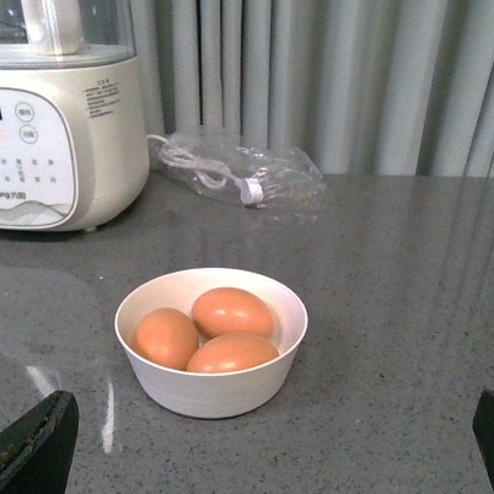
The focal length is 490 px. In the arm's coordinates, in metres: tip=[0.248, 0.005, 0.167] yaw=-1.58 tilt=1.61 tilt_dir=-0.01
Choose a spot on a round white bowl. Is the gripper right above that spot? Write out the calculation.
Round white bowl: pixel (211, 390)
Spot straight below the gripper: below the image
Error right in the image: about -0.019 m
Error up in the image: about 0.130 m
Image right, in the arm's axes = (cos(yaw), sin(yaw)) = (cos(-1.58), sin(-1.58)) = (-0.009, -1.000)
Image up, in the arm's axes = (-sin(yaw), cos(yaw)) = (1.000, -0.009)
Move = error right * image right + error up * image up = -0.019 * (-0.009, -1.000) + 0.130 * (1.000, -0.009) = (0.130, 0.018) m
Goal = tip + move = (0.248, 0.005) + (0.130, 0.018) = (0.378, 0.023) m
Length of the move = sqrt(0.130^2 + 0.018^2) = 0.131 m
Lined up (within 0.02 m)? 0.131 >= 0.02, so no
